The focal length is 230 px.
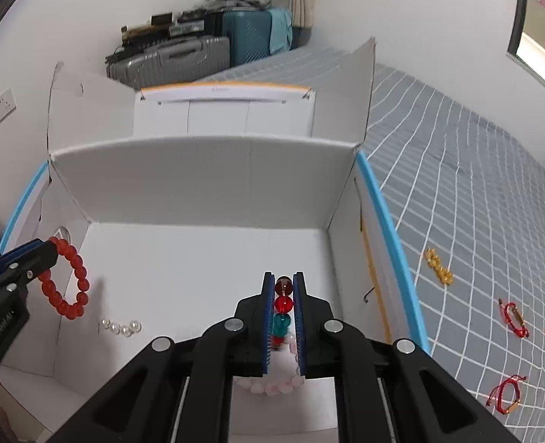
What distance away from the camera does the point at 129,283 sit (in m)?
0.219

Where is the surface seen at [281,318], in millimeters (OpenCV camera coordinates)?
(4, 51, 116)

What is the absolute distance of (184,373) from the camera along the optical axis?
63 millimetres

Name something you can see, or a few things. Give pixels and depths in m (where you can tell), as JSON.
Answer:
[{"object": "clear bead bracelet", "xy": [121, 327]}, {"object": "grey checked bed", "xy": [469, 188], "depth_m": 0.404}, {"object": "multicoloured bead bracelet", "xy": [284, 306]}, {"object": "box", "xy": [204, 177], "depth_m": 0.213}, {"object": "gold bracelet", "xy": [439, 267]}]

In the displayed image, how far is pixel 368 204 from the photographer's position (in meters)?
0.166

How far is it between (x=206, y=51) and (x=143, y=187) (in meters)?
0.742

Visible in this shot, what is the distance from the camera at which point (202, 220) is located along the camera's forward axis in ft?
0.863

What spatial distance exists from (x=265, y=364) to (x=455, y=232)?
39.1cm

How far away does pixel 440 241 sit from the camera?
286 millimetres

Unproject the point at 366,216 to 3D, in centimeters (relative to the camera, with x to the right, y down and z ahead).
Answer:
(7.2, -0.4, 17.0)

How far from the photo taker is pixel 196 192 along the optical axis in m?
0.228

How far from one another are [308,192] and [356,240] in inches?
2.77

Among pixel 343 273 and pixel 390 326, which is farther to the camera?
pixel 343 273

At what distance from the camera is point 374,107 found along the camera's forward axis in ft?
1.999

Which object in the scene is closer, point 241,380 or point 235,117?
point 241,380

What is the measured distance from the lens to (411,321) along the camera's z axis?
103mm

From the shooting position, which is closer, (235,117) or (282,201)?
(282,201)

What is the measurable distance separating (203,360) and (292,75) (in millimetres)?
857
